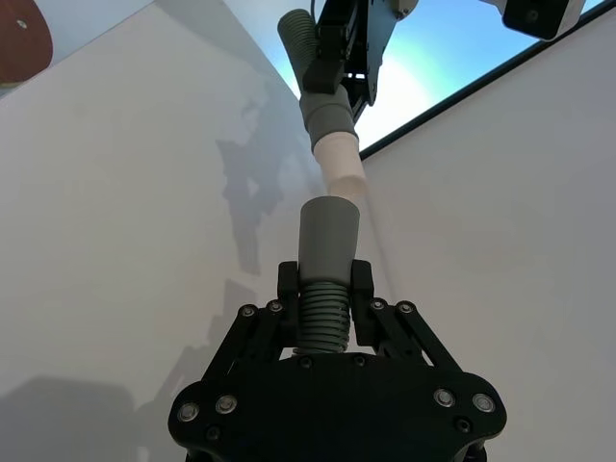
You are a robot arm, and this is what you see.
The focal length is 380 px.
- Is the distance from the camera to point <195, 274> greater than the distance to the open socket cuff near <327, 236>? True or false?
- true
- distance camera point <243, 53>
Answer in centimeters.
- 59.2 centimeters
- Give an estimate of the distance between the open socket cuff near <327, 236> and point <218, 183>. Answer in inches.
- 7.9 inches
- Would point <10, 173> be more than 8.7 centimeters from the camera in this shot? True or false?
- true
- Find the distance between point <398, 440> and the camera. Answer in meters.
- 0.097 meters
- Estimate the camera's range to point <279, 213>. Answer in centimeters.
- 39.5 centimeters
